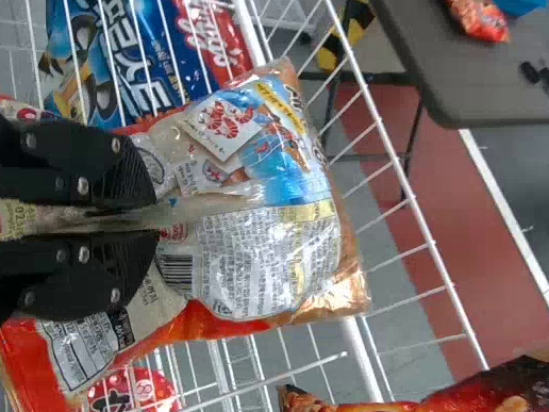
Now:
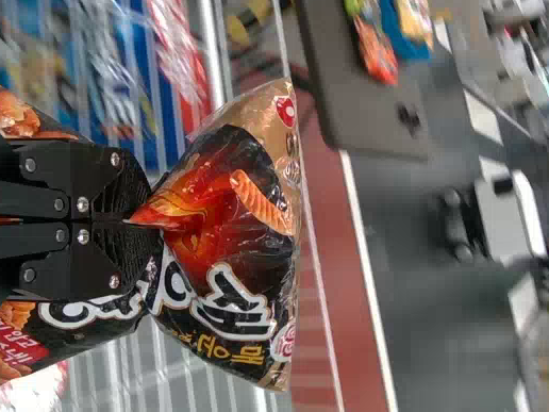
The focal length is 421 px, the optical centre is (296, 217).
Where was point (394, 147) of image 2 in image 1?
[528, 111]
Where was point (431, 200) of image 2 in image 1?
out of view
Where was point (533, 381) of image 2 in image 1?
out of view
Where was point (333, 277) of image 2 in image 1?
[497, 291]
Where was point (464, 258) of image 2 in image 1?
out of view
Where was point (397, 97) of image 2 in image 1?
[516, 56]
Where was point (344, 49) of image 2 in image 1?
[433, 19]
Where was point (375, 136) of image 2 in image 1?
[498, 103]
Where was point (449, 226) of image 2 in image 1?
out of view
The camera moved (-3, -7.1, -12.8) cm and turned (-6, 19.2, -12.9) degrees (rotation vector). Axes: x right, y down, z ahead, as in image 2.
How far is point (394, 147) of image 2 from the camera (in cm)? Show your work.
In image 1: (528, 111)
Lens distortion: small
Corrected for the turn = (528, 111) rotated by (6, -19.2, 12.9) degrees = (392, 114)
Parallax in y = 114 - 147 = -33 px
Pixels from centre = 114 - 217 = -103 px
Depth = (focal length * move down - pixels from centre * move ahead) / parallax = (421 * (-7.1) - (-103) * (-12.8)) / (-33) = (-2989.1 - 1318.4) / (-33) = -4307.5 / (-33) = 130.5 cm
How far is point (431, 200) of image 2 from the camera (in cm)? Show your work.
In image 1: out of view, so can't triangulate
Estimated depth: about 371.3 cm
